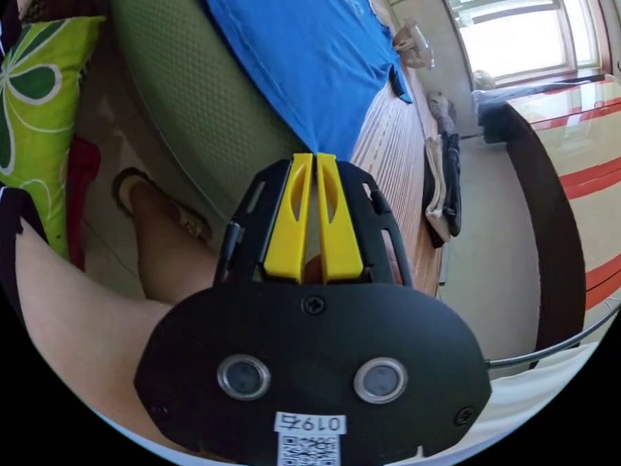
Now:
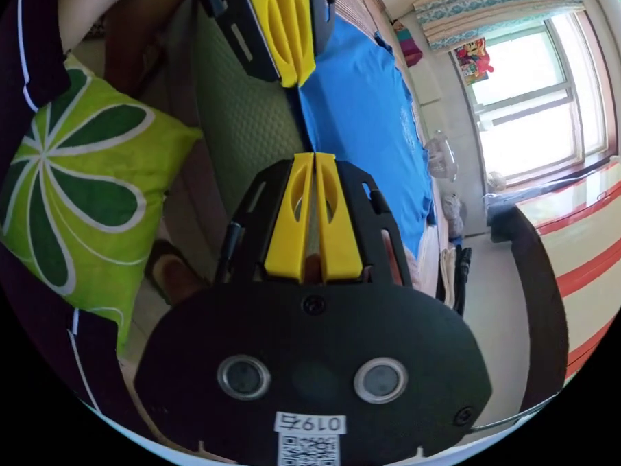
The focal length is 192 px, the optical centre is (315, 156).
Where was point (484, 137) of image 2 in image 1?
[466, 33]
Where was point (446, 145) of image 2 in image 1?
[416, 30]
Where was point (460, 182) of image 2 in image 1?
[444, 80]
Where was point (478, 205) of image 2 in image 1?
[467, 104]
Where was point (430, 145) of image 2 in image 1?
[400, 34]
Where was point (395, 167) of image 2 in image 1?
[311, 5]
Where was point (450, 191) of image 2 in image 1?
[436, 90]
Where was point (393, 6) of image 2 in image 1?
out of view
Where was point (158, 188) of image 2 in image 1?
[72, 65]
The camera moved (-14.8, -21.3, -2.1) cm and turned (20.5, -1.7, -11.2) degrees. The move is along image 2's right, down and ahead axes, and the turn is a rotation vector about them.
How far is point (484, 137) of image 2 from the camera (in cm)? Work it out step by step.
In image 1: (466, 33)
Lens distortion: too large to triangulate
Depth ≈ 202.0 cm
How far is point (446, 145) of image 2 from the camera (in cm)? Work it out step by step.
In image 1: (416, 30)
Lens distortion: too large to triangulate
Depth ≈ 123.5 cm
